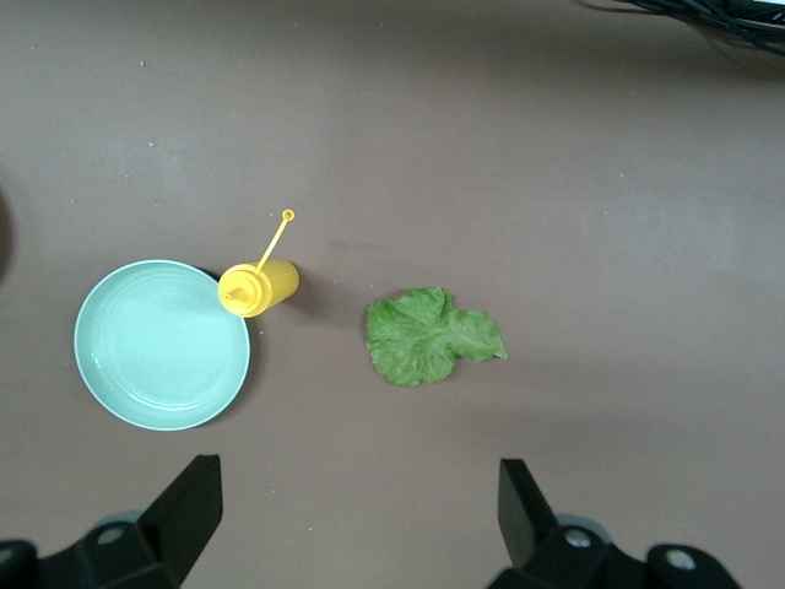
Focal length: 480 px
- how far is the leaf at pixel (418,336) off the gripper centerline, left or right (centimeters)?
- 4.2 centimeters right
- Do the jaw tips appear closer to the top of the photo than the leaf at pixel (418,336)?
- Nope
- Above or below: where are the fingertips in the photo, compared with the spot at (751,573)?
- Above
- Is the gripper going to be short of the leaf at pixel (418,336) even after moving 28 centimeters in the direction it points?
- Yep
